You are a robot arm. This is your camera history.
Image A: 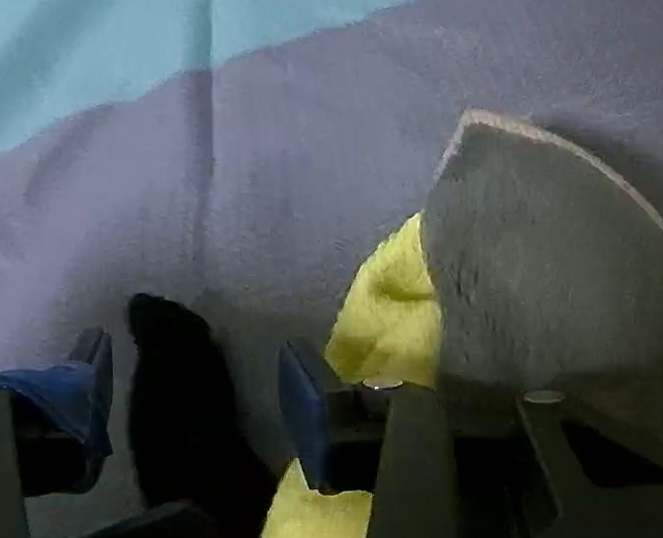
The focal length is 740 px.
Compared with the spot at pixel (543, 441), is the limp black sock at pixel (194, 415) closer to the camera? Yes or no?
no
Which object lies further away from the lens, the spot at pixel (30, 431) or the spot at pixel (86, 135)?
spot at pixel (86, 135)
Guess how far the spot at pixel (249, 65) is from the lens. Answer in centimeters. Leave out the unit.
24
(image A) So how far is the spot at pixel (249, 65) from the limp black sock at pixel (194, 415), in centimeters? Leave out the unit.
12
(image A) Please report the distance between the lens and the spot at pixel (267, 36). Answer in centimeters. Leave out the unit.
25
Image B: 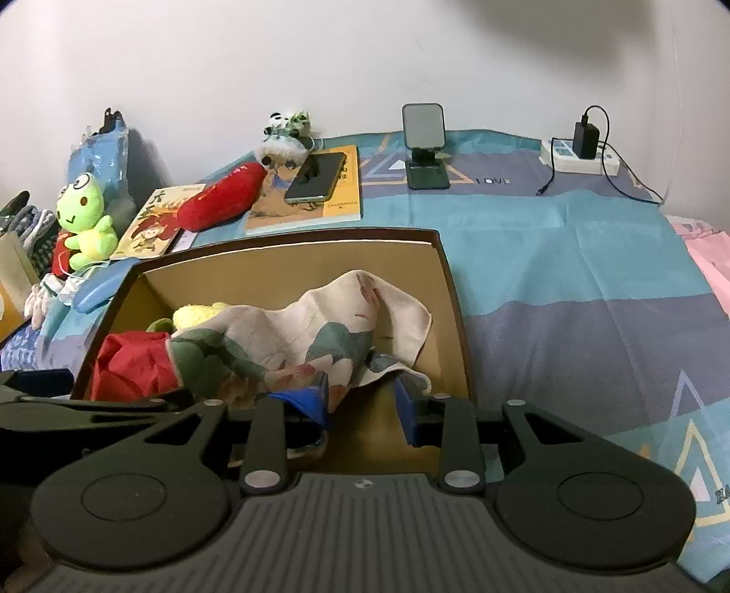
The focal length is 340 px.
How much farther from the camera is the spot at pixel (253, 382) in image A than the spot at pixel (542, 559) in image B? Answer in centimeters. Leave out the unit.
15
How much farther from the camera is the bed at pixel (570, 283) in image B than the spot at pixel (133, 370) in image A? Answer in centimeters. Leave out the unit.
15
